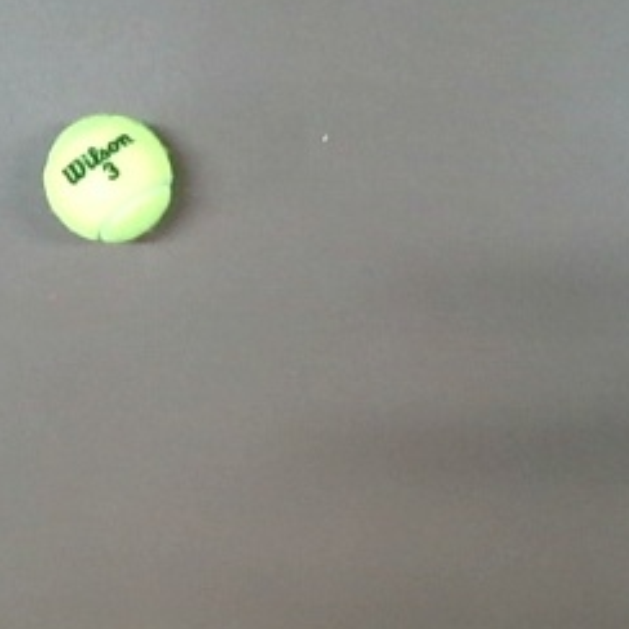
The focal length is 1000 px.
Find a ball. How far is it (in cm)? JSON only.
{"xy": [106, 179], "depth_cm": 52.2}
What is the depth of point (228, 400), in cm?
60.4
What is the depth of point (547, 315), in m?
0.591
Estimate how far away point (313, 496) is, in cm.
61.4
